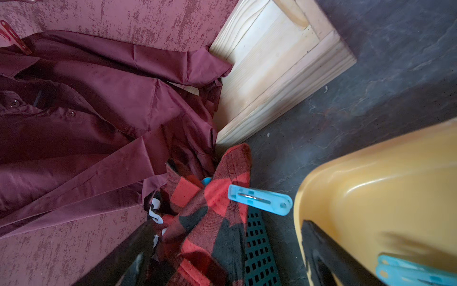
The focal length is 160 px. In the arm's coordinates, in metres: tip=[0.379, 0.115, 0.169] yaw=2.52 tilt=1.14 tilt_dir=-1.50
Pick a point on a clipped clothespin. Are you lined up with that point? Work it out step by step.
Clipped clothespin: at (259, 200)
Where the gripper would land, going straight down: (333, 216)
Gap right in the picture: about -0.016 m
Gap up in the picture: about 0.016 m
Picture right, in the arm's axes = (cos(yaw), sin(yaw)) = (cos(2.52), sin(2.52)) = (-0.813, 0.582)
Picture up, in the arm's axes = (-sin(yaw), cos(yaw)) = (-0.582, -0.813)
Move = gap right * picture right + gap up * picture up = -0.016 * (-0.813, 0.582) + 0.016 * (-0.582, -0.813) = (0.004, -0.022) m
Goal = tip + move = (0.379, 0.115) + (0.004, -0.022) = (0.383, 0.093) m
Distance to move = sqrt(0.004^2 + (-0.022)^2) = 0.022 m
Lined up (within 0.02 m)? 0.022 >= 0.02, so no
